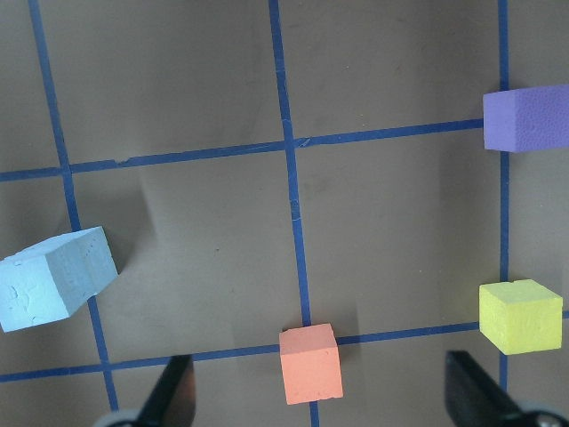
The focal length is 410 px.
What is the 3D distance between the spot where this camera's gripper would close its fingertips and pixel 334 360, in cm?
29.0

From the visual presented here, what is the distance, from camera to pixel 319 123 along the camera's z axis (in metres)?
0.44

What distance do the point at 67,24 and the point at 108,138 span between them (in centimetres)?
11.9

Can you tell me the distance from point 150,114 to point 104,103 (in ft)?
0.16

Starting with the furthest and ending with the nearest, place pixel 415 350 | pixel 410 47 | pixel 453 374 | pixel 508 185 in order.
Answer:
pixel 415 350
pixel 508 185
pixel 410 47
pixel 453 374

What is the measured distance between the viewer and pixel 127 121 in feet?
1.43

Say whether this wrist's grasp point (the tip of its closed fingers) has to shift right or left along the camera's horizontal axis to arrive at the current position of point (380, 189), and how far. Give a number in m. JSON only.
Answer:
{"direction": "right", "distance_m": 0.090}

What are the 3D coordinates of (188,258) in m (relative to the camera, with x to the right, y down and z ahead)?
(-0.116, 0.054, 0.466)

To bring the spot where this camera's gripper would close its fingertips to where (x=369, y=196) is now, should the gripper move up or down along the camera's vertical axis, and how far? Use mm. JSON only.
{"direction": "up", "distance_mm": 76}

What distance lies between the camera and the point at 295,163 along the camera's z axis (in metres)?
0.45

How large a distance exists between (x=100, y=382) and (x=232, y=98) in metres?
0.37

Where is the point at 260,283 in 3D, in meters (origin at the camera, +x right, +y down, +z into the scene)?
(-0.034, 0.084, 0.474)

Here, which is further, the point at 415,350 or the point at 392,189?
the point at 415,350

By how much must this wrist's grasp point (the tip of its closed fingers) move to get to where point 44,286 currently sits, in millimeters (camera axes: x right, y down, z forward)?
(-222, 5, 193)

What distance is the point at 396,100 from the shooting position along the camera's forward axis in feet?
1.44

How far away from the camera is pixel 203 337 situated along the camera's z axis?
0.49 meters

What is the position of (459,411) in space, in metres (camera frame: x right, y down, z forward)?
(0.055, 0.065, 0.133)

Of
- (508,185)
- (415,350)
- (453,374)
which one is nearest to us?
(453,374)

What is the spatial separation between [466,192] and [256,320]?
28.1 cm

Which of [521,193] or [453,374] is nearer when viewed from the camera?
[453,374]

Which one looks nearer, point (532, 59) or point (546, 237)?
point (532, 59)

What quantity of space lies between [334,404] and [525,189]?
0.34m

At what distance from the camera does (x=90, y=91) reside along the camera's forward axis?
1.404 feet

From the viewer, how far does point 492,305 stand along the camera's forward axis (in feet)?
1.50

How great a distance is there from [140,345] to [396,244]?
0.32 m

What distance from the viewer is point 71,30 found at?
41.6cm

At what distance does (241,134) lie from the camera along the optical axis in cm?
44.1
